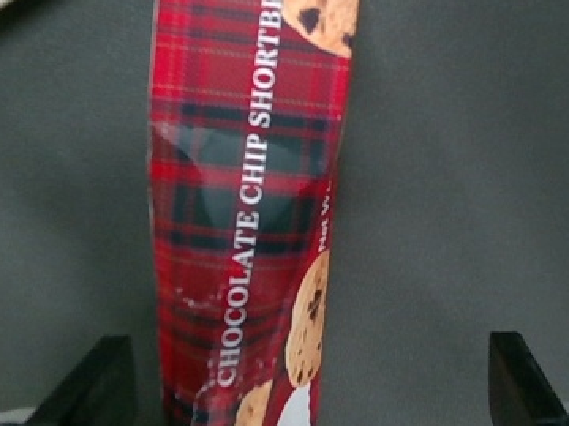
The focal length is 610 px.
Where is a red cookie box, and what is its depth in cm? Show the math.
Position in the image: (255, 179)
Edges: (148, 190), (334, 202)
Span in pixels = sqrt((334 - 148)^2 + (202 - 190)^2) = 186 px
Real span ≈ 3.9 cm
Depth = focal length * real span / span in pixels = 610 * 3.9 / 186 = 12.8 cm
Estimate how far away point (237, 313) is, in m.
0.13
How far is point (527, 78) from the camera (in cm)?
20.8
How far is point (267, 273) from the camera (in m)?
0.13
